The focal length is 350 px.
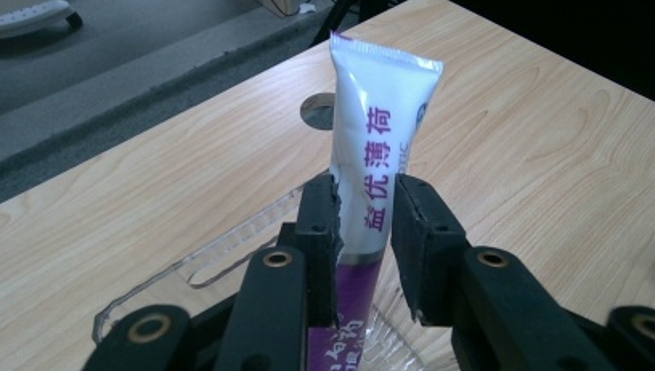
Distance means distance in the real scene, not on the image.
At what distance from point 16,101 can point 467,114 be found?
1.47m

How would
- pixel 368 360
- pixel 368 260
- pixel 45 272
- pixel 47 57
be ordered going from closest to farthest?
pixel 368 260 → pixel 368 360 → pixel 45 272 → pixel 47 57

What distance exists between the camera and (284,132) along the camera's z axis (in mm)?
304

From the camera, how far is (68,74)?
1257 millimetres

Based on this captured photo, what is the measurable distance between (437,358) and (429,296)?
0.15m

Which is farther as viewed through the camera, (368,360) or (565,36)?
(565,36)

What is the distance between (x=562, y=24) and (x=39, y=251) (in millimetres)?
1277

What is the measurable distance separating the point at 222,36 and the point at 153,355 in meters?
1.54

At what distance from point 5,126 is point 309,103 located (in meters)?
1.28

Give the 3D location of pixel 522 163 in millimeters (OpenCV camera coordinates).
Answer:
(162, -19, 288)

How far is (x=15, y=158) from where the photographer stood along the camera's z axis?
1.04m

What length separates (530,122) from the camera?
0.32 metres

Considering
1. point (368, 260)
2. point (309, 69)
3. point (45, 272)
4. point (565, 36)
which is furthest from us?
point (565, 36)

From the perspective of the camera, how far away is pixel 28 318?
215 mm

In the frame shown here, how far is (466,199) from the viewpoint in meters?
0.27

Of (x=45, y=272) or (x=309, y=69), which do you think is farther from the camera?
(x=309, y=69)

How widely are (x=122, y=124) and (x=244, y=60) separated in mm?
488

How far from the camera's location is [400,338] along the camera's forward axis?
0.21 m

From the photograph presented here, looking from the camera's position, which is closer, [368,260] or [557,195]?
[368,260]

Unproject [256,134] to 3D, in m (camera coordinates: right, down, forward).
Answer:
(-0.062, -0.045, 0.303)

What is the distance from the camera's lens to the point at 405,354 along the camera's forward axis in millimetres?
205

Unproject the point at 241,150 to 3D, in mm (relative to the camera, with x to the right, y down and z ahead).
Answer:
(-72, -30, 293)

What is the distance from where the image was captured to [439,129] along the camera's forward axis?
1.013ft
